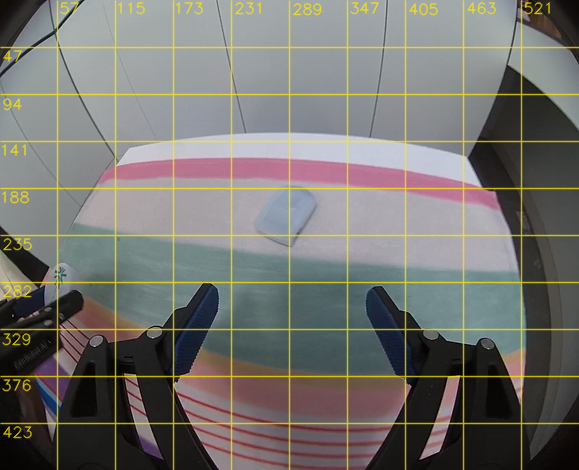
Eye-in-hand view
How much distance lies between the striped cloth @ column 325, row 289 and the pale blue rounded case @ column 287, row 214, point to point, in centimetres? 7.8
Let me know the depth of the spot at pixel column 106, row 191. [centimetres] 25.6
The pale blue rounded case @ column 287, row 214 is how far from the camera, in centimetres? 20.4
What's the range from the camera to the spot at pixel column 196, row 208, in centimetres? 21.8
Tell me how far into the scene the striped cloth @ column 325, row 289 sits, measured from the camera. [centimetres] 16.5
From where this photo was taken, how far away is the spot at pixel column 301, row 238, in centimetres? 19.0
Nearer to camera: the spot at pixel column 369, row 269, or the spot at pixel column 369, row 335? spot at pixel column 369, row 335
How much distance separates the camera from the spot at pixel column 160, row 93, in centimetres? 65.9
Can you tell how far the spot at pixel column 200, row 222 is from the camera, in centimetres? 20.7
